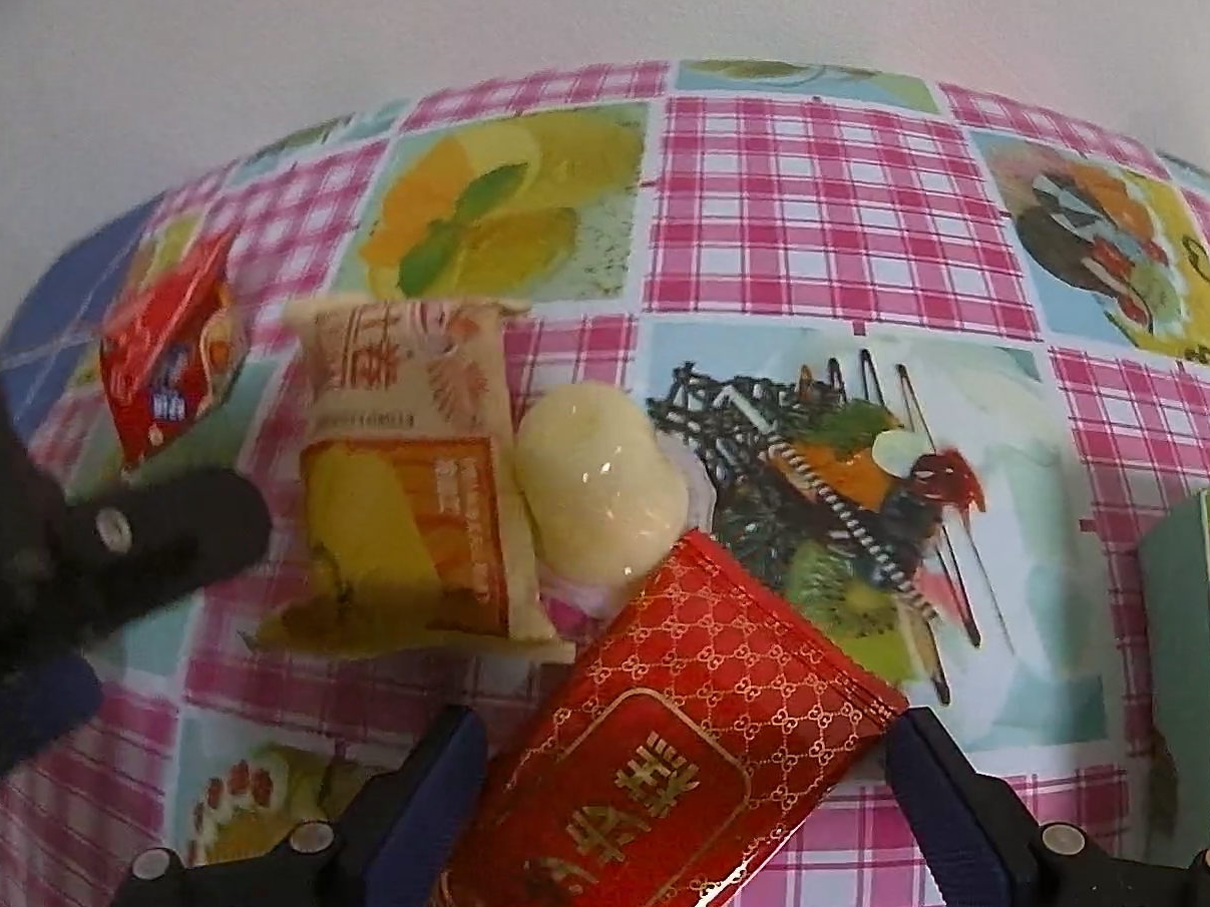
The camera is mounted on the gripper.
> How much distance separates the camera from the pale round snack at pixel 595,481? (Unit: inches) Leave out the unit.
4.3
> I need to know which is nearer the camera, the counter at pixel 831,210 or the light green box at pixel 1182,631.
light green box
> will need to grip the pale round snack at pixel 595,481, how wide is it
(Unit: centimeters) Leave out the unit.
2.9
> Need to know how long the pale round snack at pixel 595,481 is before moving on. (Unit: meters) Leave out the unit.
0.042
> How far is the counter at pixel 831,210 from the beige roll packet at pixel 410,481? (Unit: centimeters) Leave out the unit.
15.5
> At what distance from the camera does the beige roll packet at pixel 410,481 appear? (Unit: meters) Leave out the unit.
0.109
